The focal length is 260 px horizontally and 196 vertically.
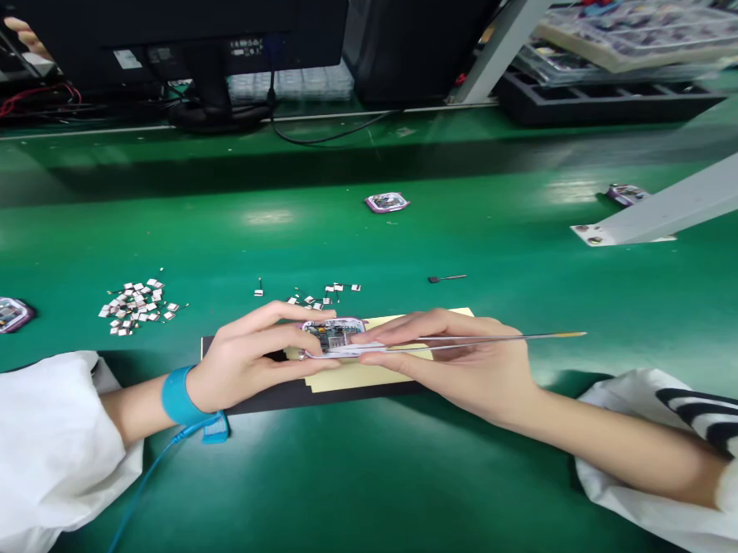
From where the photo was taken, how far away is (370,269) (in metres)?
0.301

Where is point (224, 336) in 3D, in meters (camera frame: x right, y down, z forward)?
(-0.092, 0.052, 0.147)

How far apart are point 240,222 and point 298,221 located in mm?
78

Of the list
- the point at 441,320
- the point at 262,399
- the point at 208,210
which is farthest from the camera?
the point at 208,210

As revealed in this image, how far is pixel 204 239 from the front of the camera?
0.902 feet

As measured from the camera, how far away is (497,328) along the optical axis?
0.172m

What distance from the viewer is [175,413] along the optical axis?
14.2 centimetres

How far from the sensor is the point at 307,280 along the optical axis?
27.1cm

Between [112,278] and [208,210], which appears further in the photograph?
[208,210]

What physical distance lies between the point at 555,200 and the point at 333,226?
1.072 feet

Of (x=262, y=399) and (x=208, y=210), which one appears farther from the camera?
(x=208, y=210)

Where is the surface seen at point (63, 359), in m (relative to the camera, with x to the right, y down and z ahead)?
(-0.201, 0.075, 0.117)

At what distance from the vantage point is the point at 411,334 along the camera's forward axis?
16.2cm

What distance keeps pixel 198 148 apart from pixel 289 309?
53.1 cm

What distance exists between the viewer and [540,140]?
575 millimetres

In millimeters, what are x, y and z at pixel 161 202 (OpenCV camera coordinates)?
(-308, -153, 316)

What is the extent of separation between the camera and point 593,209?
1.481 ft

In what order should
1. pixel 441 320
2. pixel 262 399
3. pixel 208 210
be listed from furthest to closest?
pixel 208 210 → pixel 262 399 → pixel 441 320

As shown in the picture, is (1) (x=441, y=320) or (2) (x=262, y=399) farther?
(2) (x=262, y=399)

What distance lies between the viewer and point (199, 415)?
155 millimetres

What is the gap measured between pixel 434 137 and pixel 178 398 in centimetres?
70.3

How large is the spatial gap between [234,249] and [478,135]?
55.8 cm

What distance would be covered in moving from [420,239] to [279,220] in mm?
180
